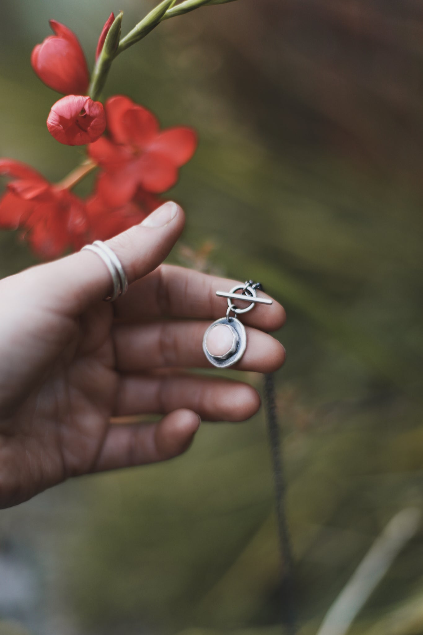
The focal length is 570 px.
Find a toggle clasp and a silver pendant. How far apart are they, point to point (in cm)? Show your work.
Toggle clasp: at (243, 296), depth ≈ 21.7 cm
Silver pendant: at (231, 327), depth ≈ 22.2 cm
Difference in the image plane ≈ 1.3 cm
Depth difference = 22.2 - 21.7 = 0.5 cm
Total distance = sqrt(difference in the image plane^2 + depth difference^2) = sqrt(1.3^2 + 0.5^2) = 1.4 cm
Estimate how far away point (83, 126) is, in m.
0.186
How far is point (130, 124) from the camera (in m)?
0.211
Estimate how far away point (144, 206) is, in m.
0.231
